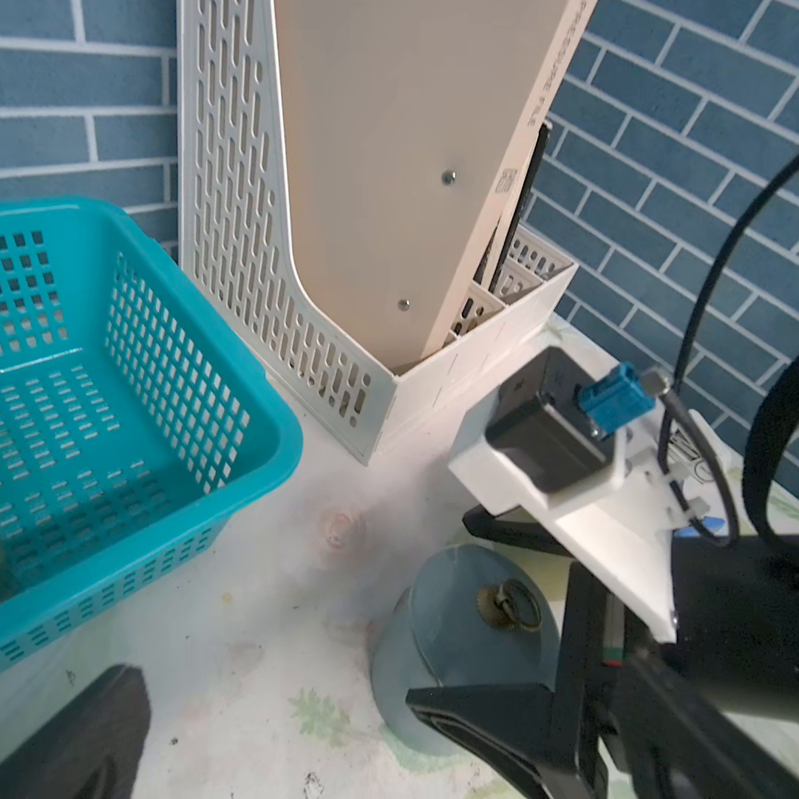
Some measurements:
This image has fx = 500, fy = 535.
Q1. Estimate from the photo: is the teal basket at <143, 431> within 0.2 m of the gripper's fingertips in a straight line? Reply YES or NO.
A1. NO.

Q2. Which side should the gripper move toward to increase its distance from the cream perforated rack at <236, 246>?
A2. right

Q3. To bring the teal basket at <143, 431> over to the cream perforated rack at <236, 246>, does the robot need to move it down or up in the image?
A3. up

